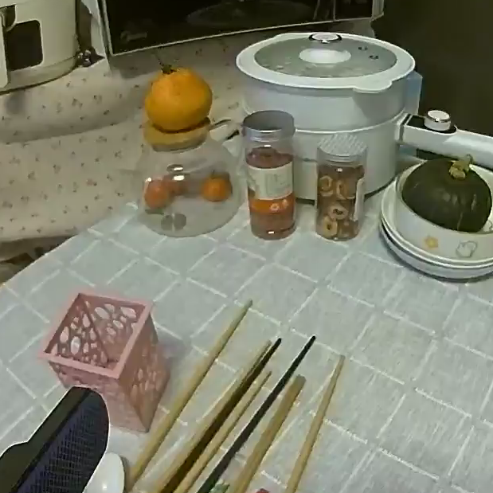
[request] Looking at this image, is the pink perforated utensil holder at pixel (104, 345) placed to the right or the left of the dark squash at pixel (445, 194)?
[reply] left
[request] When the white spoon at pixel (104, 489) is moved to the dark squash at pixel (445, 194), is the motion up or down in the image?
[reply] up
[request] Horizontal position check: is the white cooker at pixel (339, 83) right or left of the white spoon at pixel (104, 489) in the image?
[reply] right
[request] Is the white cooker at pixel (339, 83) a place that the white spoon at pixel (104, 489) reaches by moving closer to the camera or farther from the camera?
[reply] farther
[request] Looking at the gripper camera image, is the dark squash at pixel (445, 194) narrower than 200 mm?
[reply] Yes.
